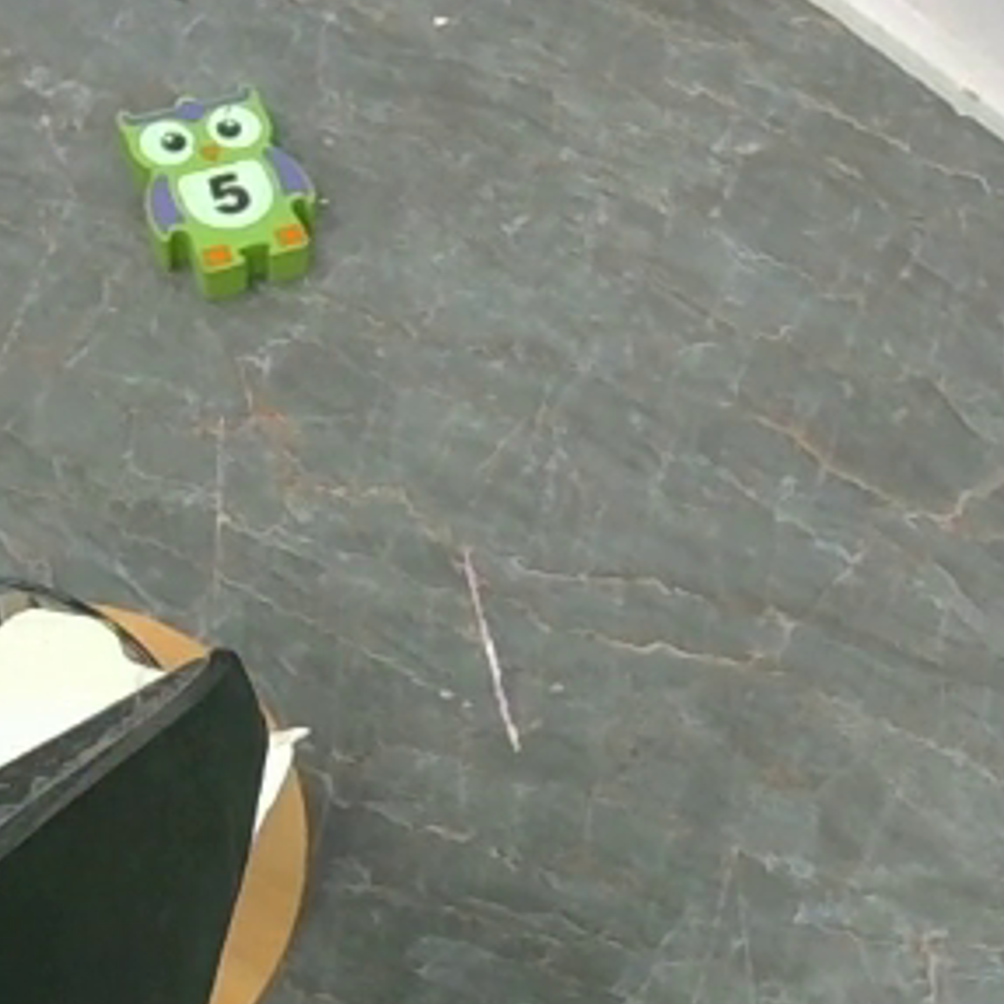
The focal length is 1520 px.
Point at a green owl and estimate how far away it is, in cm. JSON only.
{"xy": [229, 194], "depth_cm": 50.2}
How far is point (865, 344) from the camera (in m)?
0.566
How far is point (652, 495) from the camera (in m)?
0.517
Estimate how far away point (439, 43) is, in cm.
57.3
